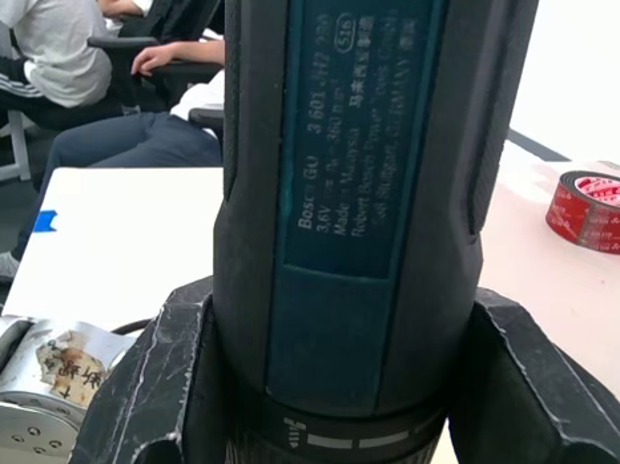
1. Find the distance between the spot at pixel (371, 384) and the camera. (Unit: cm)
Roughly 7 cm
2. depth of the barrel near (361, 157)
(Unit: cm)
Roughly 6 cm
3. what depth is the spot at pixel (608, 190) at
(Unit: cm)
Roughly 59 cm
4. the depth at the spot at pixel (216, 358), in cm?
Roughly 7 cm
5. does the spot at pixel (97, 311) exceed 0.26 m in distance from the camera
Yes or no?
Yes
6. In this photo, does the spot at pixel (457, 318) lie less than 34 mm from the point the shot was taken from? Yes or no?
No
